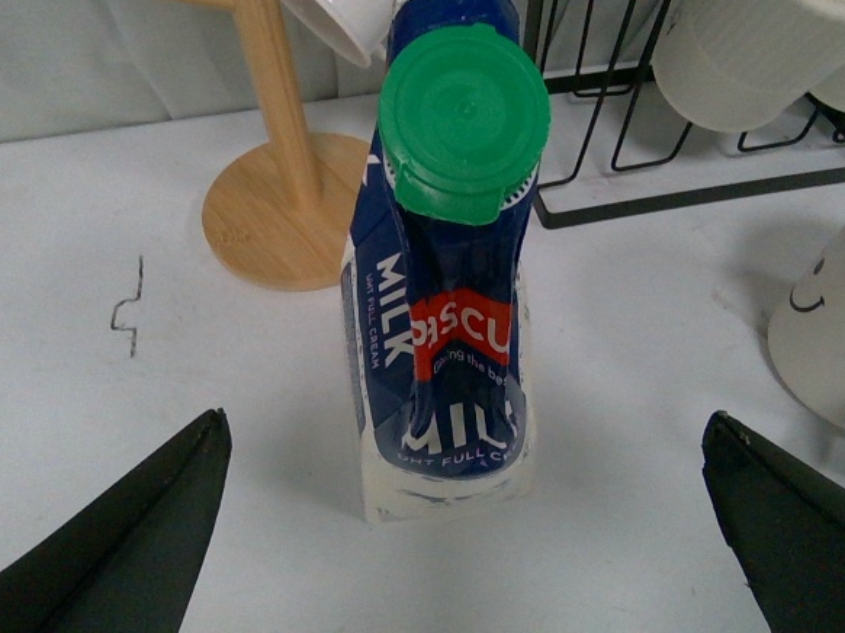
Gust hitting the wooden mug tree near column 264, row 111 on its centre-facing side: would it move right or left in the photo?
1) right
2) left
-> 2
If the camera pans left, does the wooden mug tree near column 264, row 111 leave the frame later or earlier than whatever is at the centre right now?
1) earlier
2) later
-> 2
